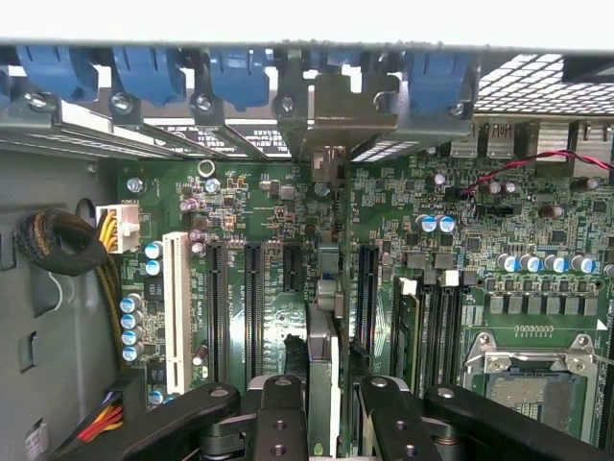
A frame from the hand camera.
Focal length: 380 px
> In this picture, how far from the camera is the spot at (372, 303)? Use a full sentence.
The distance from the camera to the spot at (372, 303) is 205 millimetres.
> Between the spot at (104, 166) and the blue latches at pixel (238, 78), which is nearer the lens? Use a full sentence.
Between the blue latches at pixel (238, 78) and the spot at (104, 166), the one more in the foreground is the blue latches at pixel (238, 78).
